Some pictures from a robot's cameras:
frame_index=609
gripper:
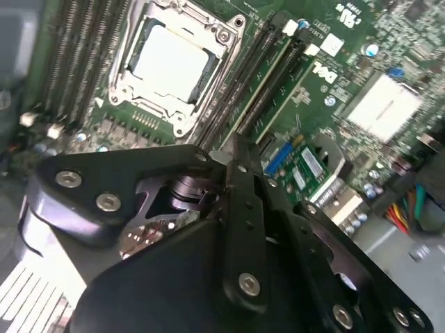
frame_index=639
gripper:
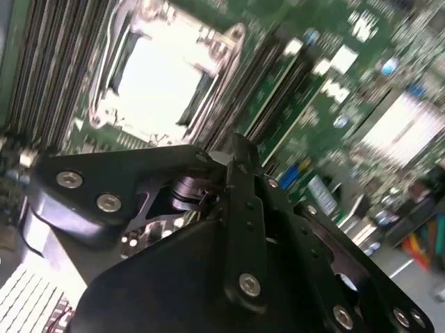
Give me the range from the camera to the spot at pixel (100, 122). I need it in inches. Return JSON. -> {"result_in": 7.4}
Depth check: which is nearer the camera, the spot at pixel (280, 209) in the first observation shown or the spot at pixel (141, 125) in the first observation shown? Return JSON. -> {"result": "spot at pixel (280, 209) in the first observation shown"}
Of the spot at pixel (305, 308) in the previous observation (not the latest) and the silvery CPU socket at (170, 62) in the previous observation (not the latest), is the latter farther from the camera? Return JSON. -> {"result": true}
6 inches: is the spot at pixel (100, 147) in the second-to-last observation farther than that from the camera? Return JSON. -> {"result": true}
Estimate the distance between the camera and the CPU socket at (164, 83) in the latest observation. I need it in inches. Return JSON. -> {"result_in": 6.7}
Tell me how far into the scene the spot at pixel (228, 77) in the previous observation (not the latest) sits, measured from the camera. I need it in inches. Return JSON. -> {"result_in": 8.1}
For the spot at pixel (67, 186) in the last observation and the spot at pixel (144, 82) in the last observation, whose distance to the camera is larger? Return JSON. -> {"result": "spot at pixel (144, 82) in the last observation"}
